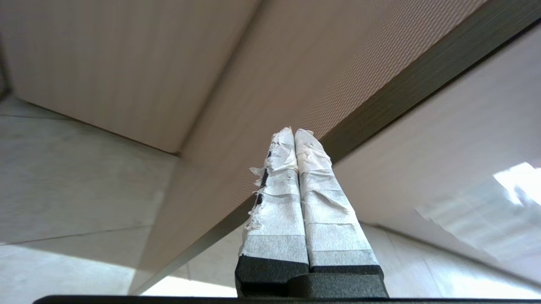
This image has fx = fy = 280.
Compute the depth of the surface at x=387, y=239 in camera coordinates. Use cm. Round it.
around 125 centimetres

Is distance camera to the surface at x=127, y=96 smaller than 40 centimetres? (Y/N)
N

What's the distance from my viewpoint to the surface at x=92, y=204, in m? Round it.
around 0.71 metres

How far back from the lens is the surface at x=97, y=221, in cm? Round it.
around 70 centimetres

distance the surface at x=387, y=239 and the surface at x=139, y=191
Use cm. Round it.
around 106 centimetres

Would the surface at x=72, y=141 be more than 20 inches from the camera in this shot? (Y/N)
Y

